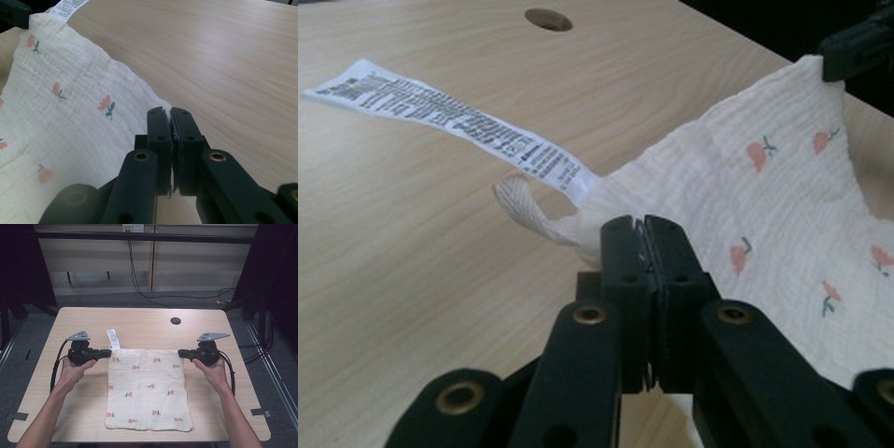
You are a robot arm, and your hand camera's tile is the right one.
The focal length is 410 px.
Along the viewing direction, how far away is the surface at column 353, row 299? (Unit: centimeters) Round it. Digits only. 17
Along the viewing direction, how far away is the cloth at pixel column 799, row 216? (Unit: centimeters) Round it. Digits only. 27
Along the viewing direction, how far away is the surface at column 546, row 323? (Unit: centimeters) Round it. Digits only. 19
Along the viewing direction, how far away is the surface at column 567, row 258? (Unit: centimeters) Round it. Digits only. 22
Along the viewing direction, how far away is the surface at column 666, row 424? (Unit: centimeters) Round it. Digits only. 17
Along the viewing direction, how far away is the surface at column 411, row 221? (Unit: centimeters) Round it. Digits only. 21
